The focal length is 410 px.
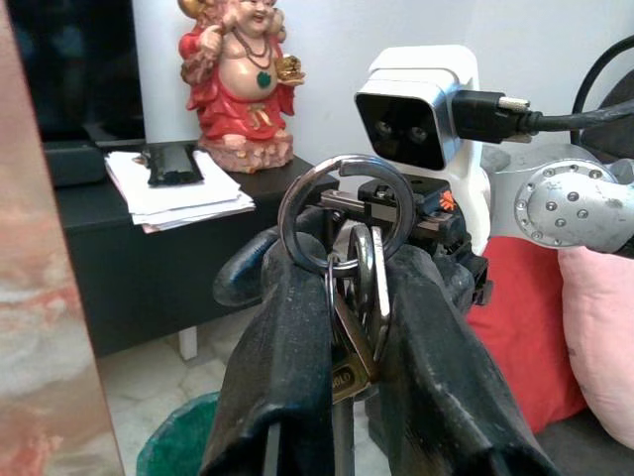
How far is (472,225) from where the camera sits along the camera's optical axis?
0.657ft

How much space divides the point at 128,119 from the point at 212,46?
0.262 metres

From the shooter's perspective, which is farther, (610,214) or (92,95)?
(92,95)

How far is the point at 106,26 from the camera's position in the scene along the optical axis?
818 millimetres

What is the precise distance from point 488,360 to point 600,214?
0.195m

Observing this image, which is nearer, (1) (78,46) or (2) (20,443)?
(2) (20,443)

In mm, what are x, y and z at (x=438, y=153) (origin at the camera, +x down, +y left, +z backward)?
(-35, -49, -165)

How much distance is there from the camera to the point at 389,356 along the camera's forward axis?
0.239 ft

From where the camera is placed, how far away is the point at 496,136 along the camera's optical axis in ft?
0.501

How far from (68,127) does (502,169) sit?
0.910 meters

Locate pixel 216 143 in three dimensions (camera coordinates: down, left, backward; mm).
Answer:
(-228, 245, -954)

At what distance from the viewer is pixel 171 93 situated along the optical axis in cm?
100.4

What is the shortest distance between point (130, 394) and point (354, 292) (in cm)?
114.6

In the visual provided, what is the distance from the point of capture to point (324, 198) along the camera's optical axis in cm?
18.0

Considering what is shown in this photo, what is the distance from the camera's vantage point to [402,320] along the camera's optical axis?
2.76 inches

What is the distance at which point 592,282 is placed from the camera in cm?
59.6

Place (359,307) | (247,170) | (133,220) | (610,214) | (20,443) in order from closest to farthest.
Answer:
(359,307) → (20,443) → (610,214) → (133,220) → (247,170)
